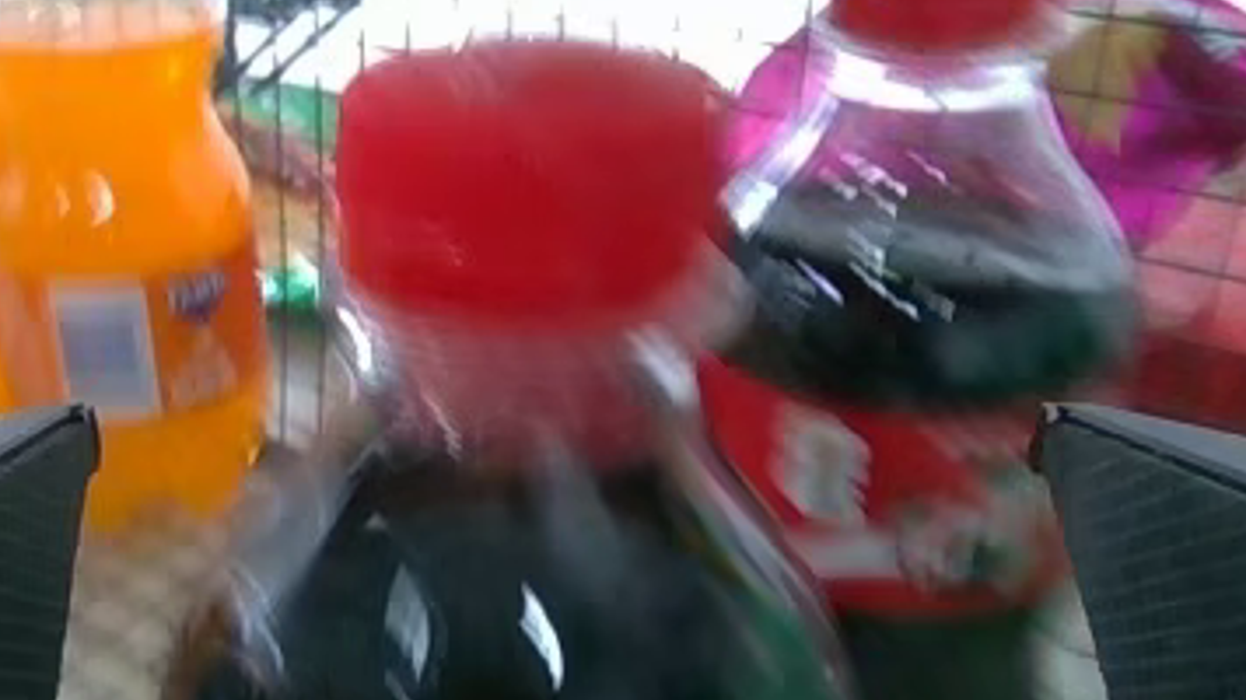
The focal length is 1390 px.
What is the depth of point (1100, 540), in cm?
9.6
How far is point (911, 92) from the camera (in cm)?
19.0
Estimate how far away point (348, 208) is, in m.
0.10
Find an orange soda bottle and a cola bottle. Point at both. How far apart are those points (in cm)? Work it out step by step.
Orange soda bottle: pixel (92, 36), depth: about 28.4 cm
Cola bottle: pixel (925, 246), depth: about 18.6 cm
Difference across the image: about 14.5 cm
Depth difference = 28.4 - 18.6 = 9.8 cm
Straight-line distance = sqrt(difference across the image^2 + depth difference^2) = sqrt(14.5^2 + 9.8^2) = 17.5 cm
